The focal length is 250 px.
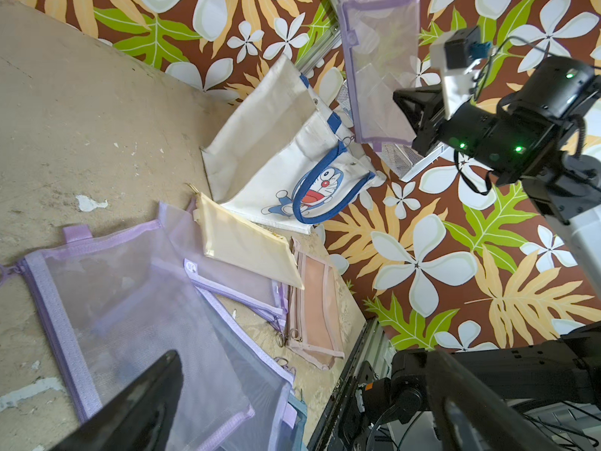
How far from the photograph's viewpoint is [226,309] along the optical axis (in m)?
0.34

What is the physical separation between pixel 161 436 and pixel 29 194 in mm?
291

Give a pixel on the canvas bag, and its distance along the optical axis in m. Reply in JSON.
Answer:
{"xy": [270, 156], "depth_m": 0.411}

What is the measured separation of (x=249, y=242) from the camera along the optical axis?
432 mm

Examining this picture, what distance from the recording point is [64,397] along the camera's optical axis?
0.20 metres

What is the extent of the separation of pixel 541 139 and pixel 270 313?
0.42 metres

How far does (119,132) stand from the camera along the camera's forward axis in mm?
376

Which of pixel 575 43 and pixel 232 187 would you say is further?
pixel 575 43

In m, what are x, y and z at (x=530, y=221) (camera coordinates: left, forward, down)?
(-0.537, 0.578, -0.008)

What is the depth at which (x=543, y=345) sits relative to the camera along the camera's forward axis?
0.38 metres

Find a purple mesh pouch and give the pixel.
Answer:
(376,70)

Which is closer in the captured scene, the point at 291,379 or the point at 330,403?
the point at 291,379

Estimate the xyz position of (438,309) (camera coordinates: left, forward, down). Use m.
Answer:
(-0.375, 0.682, 0.214)

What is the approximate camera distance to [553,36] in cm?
53.6

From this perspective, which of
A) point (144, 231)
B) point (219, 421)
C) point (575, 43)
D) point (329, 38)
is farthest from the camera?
point (329, 38)

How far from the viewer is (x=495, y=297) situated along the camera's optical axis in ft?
2.04

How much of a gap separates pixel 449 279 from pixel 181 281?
2.135ft

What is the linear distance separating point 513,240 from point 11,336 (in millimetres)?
833

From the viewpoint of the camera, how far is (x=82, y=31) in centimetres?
44.1
